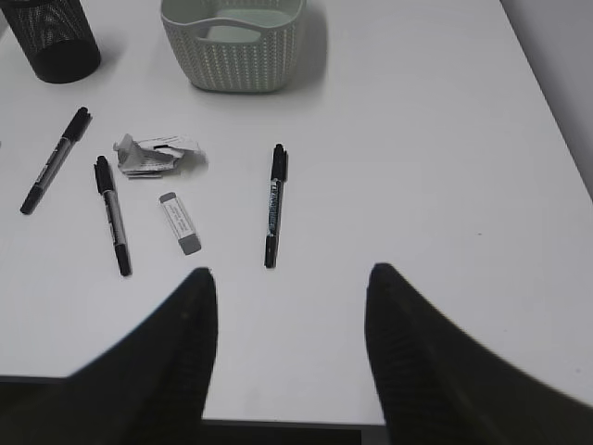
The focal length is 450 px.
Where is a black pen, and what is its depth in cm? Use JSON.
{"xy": [281, 157], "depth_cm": 44.4}
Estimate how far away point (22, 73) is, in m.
0.54
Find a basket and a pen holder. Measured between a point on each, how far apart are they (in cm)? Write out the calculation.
Basket: at (233, 45), depth ≈ 45.3 cm
Pen holder: at (50, 28), depth ≈ 48.1 cm
Offset in the image plane ≈ 19.8 cm
Depth offset = 48.1 - 45.3 = 2.8 cm
Distance = sqrt(offset in the image plane^2 + depth offset^2) = sqrt(19.8^2 + 2.8^2) = 20.0 cm
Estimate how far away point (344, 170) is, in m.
0.45
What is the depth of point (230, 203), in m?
0.42
